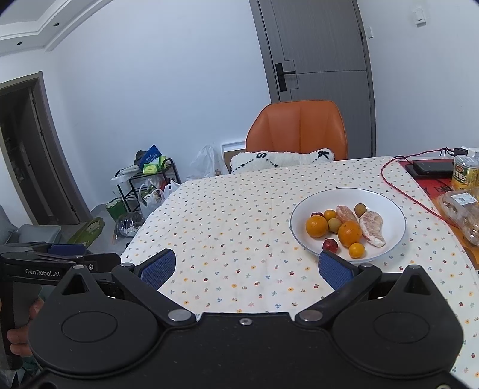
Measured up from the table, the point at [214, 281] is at 0.000 m.
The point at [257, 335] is 0.214 m above the table.
